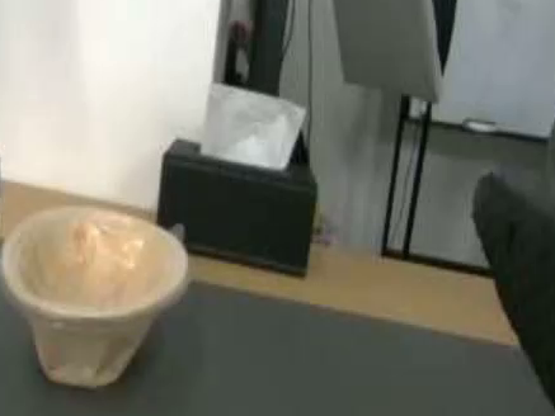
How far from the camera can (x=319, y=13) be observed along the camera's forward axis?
294.6 cm

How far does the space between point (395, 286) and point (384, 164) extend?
225.0cm

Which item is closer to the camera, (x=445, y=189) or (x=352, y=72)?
(x=352, y=72)

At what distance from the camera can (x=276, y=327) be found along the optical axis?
63.2 cm

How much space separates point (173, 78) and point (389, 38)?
1.211 meters

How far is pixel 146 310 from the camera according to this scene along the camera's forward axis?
0.429 meters

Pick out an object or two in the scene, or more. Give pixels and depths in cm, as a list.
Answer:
- black tissue box [238, 207]: 77.5 cm

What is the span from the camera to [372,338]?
0.667 meters

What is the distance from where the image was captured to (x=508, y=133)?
2826 mm

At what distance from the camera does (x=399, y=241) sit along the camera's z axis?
305.1 centimetres

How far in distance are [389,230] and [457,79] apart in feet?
1.898

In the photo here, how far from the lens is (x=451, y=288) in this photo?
2.891 ft

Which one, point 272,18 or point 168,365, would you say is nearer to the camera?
point 168,365

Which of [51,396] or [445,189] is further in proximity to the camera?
[445,189]

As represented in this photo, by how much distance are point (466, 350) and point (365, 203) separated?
2396mm

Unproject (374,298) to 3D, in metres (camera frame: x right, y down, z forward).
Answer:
(0.114, 0.083, 0.778)

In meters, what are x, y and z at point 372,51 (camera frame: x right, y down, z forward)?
(0.300, -0.385, 2.069)

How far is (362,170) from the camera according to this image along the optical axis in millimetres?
3054
